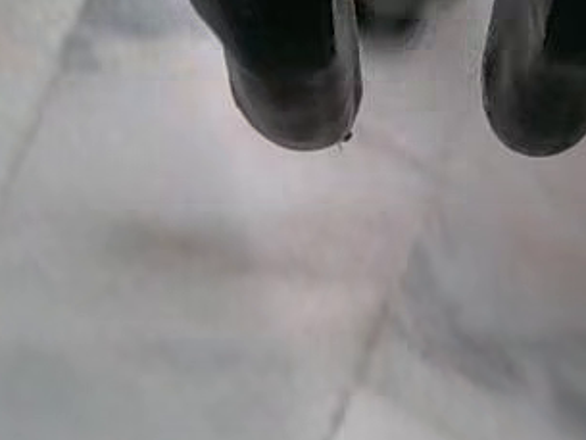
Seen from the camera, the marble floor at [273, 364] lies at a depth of 63.6 centimetres.
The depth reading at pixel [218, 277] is 63.5 centimetres.
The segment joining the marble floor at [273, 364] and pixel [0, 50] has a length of 32.9 centimetres.
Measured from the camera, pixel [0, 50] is 64.2 centimetres away.
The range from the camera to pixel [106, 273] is 64.6 centimetres.
